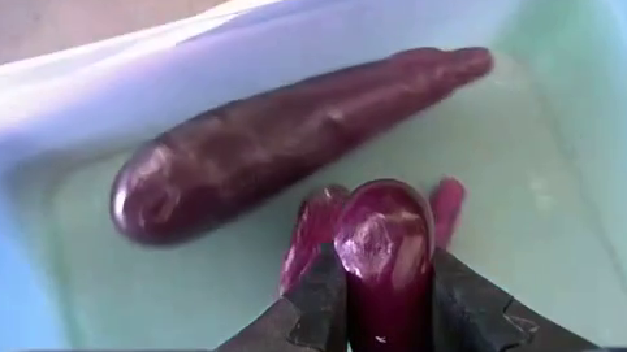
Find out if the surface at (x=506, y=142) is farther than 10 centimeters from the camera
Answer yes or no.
Yes.
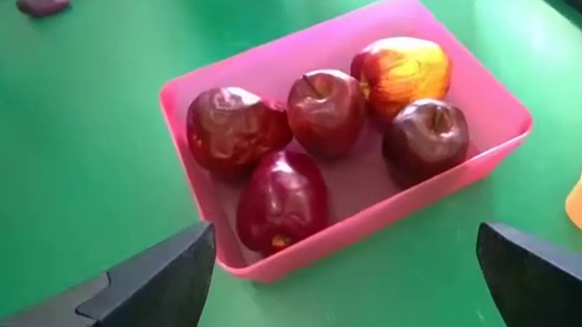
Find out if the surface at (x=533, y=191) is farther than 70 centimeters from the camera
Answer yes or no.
No.
